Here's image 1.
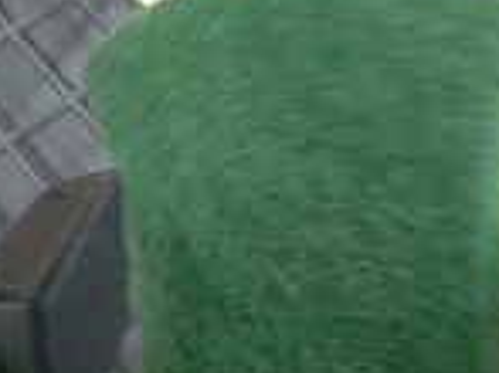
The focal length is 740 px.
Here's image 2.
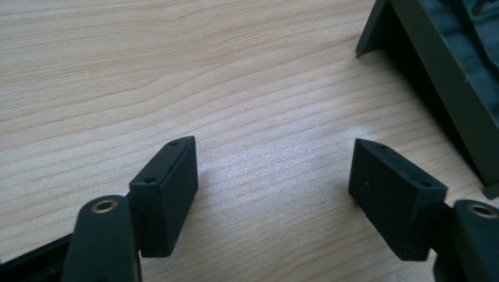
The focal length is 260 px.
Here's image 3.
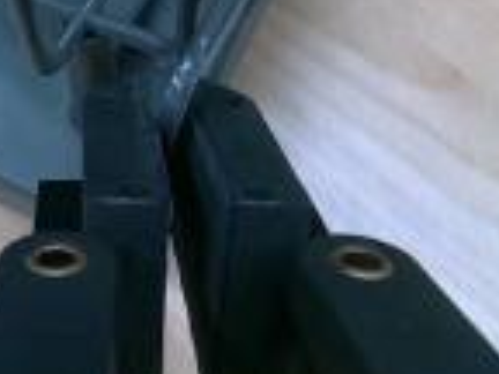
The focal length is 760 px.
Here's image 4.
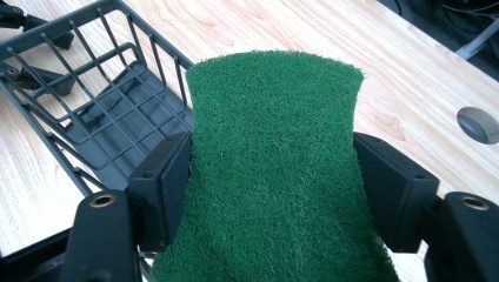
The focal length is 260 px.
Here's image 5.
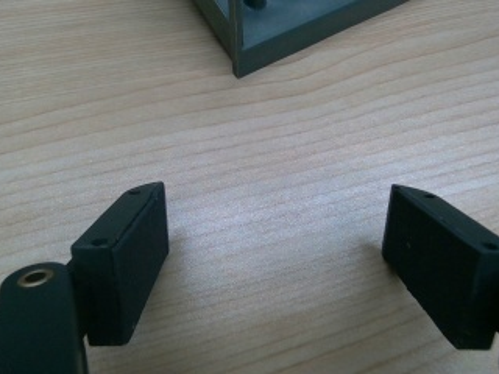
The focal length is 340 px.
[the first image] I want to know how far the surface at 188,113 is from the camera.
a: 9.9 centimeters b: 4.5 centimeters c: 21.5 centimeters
a
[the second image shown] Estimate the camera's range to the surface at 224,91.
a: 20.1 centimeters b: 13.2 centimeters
b
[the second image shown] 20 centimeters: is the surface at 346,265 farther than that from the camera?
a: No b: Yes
a
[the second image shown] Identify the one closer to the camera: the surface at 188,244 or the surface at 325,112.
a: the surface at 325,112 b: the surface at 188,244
b
